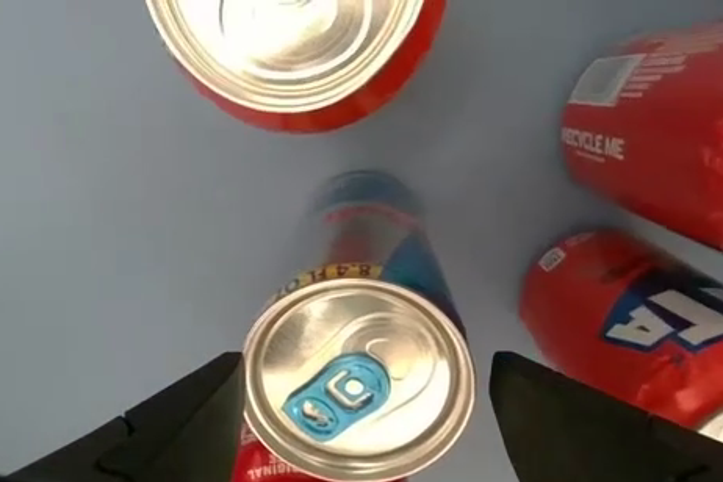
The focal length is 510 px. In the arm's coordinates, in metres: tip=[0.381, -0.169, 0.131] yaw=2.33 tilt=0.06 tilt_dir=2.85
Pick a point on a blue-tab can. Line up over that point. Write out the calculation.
Blue-tab can: at (357, 395)
Going straight down, the gripper lands at: (367, 374)
Error right in the picture ≈ -0.002 m
Error up in the picture ≈ -0.004 m
Picture right, in the arm's axes = (cos(yaw), sin(yaw)) = (cos(2.33), sin(2.33)) = (-0.688, 0.725)
Picture up, in the arm's axes = (-sin(yaw), cos(yaw)) = (-0.725, -0.688)
Move = error right * picture right + error up * picture up = -0.002 * (-0.688, 0.725) + (-0.004) * (-0.725, -0.688) = (0.004, 0.001) m
Goal = tip + move = (0.381, -0.169) + (0.004, 0.001) = (0.385, -0.168) m
Distance to move = sqrt(0.004^2 + 0.001^2) = 0.004 m
Lined up before the move (within 0.02 m)? 0.004 < 0.02, so yes
